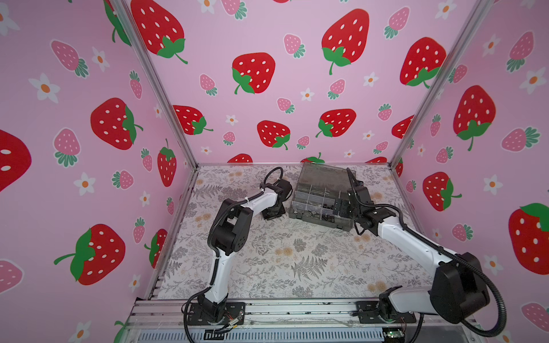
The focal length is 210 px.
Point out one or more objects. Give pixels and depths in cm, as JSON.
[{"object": "aluminium base rail frame", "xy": [296, 321], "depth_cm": 74.4}]
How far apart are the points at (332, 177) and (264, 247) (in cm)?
54.8
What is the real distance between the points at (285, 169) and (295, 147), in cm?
13.8
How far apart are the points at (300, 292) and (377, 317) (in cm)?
28.2
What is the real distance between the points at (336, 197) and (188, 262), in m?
0.665
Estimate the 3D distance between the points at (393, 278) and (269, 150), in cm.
84.9
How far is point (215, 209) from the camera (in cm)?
104.6
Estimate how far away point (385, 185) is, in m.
1.140
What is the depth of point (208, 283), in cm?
62.3
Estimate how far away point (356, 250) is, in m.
0.906
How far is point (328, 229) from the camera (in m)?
0.970
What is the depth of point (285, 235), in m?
0.954
